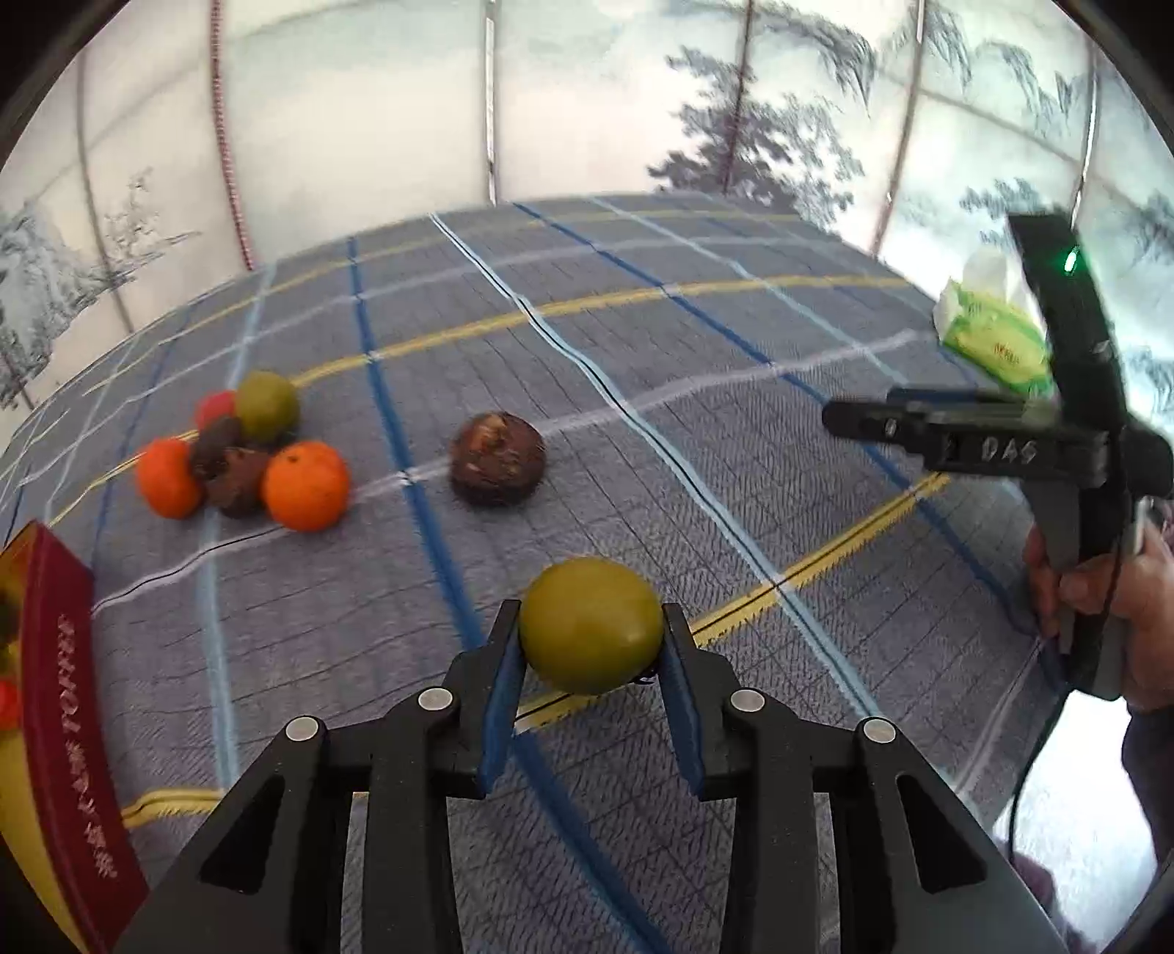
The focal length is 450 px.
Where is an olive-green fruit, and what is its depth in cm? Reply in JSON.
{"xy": [588, 621], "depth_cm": 9.8}
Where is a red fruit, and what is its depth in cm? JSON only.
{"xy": [218, 405], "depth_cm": 17.3}
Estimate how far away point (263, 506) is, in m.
0.167
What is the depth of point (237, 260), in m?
0.585
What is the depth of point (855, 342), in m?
0.290
